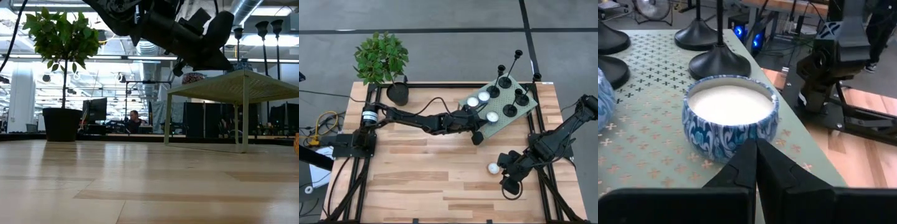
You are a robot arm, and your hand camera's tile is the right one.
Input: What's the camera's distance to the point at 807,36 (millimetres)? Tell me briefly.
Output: Along the camera's viewing axis, the point at 807,36 is 2670 mm out.
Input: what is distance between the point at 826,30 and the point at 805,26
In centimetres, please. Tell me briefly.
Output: Measured point to point, the point at 826,30 and the point at 805,26 are 280.8 cm apart.
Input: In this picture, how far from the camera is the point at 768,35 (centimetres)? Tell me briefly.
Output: The point at 768,35 sits 254.6 cm from the camera.
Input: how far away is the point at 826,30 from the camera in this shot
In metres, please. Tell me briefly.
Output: In camera coordinates, the point at 826,30 has a depth of 0.322 m.
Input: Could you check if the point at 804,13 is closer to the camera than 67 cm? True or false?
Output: False
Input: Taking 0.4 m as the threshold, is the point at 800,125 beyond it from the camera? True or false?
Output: False
